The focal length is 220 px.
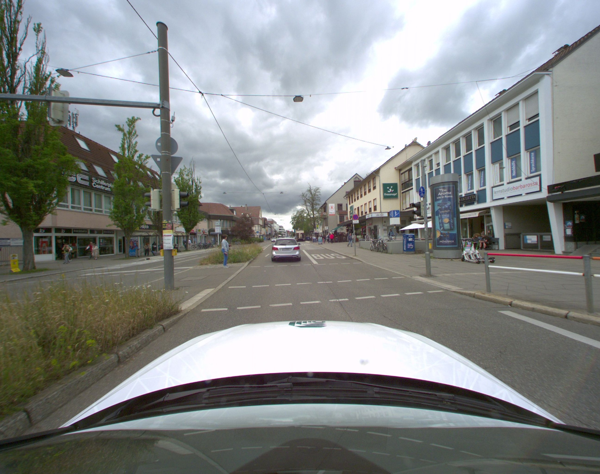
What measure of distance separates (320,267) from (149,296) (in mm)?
8069

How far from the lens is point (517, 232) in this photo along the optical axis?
1606 cm

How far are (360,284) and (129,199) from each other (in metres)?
24.1

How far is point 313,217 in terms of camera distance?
5966 cm

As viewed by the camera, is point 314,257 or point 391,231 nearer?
point 314,257

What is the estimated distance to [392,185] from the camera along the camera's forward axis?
29386mm

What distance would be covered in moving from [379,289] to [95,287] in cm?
596

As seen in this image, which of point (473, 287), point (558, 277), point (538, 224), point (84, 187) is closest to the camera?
point (473, 287)

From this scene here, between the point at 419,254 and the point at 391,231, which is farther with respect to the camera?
the point at 391,231

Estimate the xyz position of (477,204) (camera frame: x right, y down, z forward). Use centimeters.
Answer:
(1335, -238, 1732)

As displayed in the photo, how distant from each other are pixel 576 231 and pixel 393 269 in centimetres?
1120

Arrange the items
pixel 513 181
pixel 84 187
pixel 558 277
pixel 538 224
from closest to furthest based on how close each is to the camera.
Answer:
1. pixel 558 277
2. pixel 513 181
3. pixel 538 224
4. pixel 84 187

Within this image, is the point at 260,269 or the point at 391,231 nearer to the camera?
the point at 260,269

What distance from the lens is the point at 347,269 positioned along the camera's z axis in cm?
1000

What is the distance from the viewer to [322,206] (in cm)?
6744

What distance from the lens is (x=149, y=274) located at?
34.3 ft

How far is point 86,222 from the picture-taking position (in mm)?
23056

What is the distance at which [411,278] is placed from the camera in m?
7.76

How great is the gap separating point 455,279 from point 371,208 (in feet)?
90.0

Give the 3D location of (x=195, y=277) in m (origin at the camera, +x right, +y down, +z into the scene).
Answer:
(-4.19, 1.58, 8.64)

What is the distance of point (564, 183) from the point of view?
11.5 m

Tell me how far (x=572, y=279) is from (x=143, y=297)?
36.5 ft

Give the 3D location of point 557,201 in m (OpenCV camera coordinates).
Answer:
(13.58, -1.83, 12.07)
